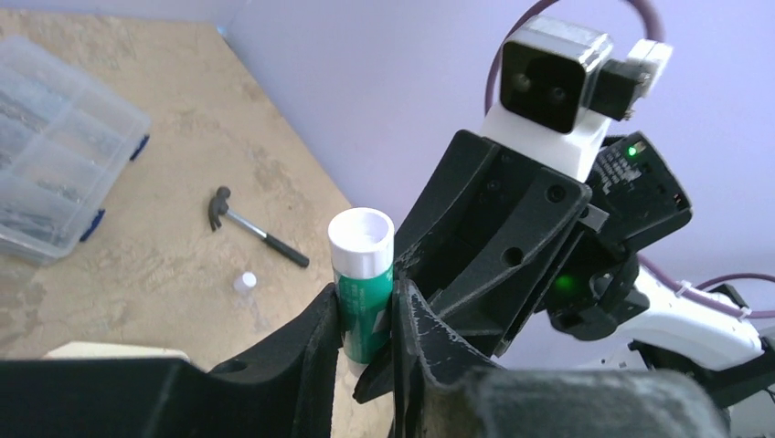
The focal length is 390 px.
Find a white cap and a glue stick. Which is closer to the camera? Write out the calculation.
White cap: pixel (246, 282), depth: about 47.9 cm
Glue stick: pixel (362, 230), depth: about 12.0 cm
Depths: 12.0 < 47.9
Closer: glue stick
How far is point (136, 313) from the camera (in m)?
0.38
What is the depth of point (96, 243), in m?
0.39
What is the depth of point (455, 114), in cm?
70.1
